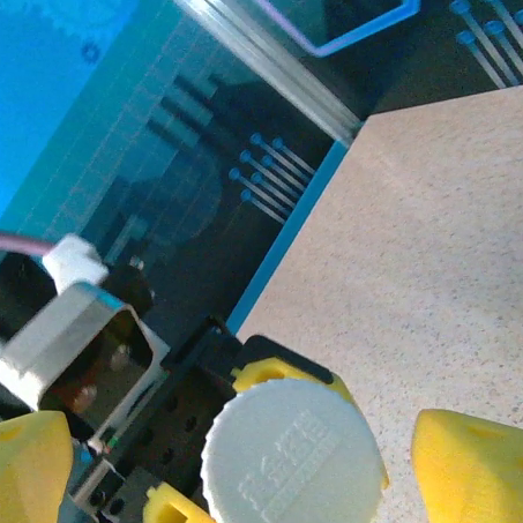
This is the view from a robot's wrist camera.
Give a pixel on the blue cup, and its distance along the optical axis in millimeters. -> I can't spot any blue cup.
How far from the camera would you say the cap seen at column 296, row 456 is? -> Roughly 103 millimeters.
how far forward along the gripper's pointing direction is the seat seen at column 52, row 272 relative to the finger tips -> I don't see the seat anywhere in the frame.
